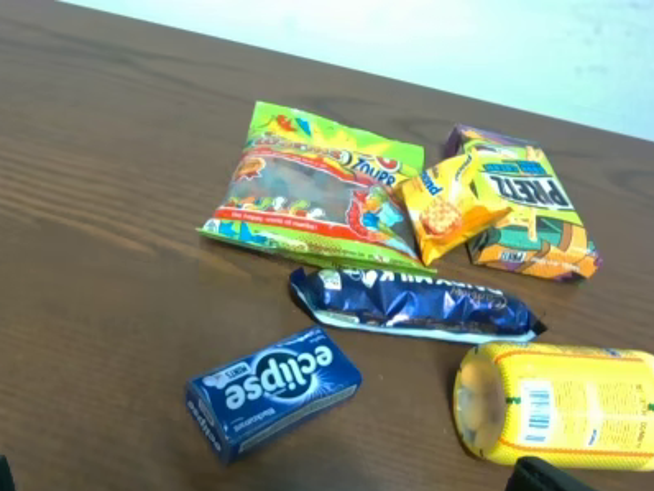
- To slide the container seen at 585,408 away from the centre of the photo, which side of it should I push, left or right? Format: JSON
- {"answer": "left"}
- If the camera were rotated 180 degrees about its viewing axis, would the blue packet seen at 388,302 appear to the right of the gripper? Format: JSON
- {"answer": "no"}
